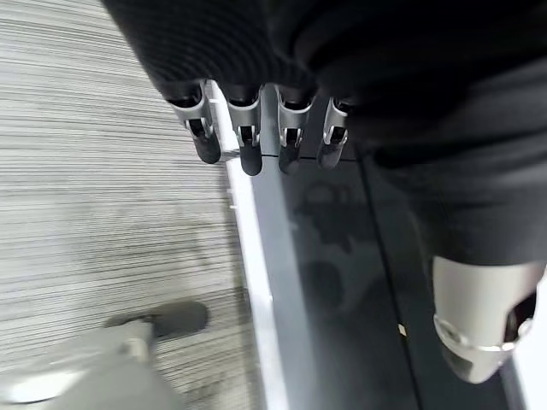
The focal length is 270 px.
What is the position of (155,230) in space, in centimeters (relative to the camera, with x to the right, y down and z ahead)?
(-24.9, 2.0, 53.6)

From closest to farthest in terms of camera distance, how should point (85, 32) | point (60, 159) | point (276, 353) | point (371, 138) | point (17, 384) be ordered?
1. point (371, 138)
2. point (17, 384)
3. point (276, 353)
4. point (60, 159)
5. point (85, 32)

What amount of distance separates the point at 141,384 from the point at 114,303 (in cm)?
38.8

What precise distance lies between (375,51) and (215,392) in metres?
0.62

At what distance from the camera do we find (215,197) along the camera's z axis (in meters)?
0.59

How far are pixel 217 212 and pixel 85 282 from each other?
27.0 centimetres

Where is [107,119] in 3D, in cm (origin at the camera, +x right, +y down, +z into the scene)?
(-35.0, -20.6, 54.5)

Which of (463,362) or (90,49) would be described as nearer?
(463,362)

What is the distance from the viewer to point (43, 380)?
0.17 meters

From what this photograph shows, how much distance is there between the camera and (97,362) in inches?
7.69

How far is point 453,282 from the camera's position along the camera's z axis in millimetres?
68

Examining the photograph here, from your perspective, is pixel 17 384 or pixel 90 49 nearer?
pixel 17 384

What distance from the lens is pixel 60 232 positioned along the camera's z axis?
0.48 metres

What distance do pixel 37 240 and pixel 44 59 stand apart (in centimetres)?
36.4

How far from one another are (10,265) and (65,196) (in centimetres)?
14.2

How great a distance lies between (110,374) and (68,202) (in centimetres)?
44.2

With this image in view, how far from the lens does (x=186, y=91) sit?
101 mm

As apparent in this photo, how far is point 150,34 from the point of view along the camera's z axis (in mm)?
62

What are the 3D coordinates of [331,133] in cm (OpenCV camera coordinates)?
(2.8, -4.8, 14.7)

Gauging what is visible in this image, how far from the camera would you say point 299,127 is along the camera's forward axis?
149 mm

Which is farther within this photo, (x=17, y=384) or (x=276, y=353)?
(x=276, y=353)

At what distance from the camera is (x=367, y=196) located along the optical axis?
22.45 inches

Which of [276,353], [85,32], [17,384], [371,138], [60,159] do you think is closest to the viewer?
[371,138]
